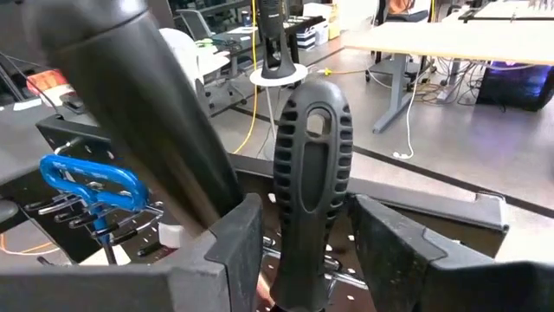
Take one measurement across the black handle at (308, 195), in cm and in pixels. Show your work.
True size ≈ 2.4 cm
Edge pixels: (275, 193), (343, 199)
Size in the image = √((343 - 275)² + (199 - 193)²) = 68 px
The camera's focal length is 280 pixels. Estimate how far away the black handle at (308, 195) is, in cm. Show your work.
Depth = focal length · true size / size in the image = 280 · 2.4 / 68 = 9.9 cm
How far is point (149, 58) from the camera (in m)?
0.080
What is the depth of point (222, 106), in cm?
315.7
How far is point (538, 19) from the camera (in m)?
1.898
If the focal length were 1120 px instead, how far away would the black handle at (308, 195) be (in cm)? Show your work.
Depth = focal length · true size / size in the image = 1120 · 2.4 / 68 = 39.5 cm
